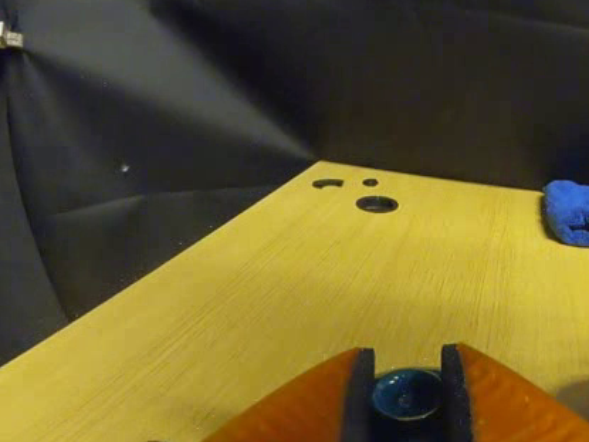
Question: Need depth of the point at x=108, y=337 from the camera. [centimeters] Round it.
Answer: 35 centimeters

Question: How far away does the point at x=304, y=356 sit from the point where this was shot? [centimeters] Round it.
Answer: 34 centimeters

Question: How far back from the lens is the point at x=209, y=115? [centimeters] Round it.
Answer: 72 centimeters

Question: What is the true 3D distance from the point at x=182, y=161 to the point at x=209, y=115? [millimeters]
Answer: 100 millimeters

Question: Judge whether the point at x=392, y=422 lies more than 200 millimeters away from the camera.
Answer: no

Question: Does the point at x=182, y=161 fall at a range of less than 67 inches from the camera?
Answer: yes

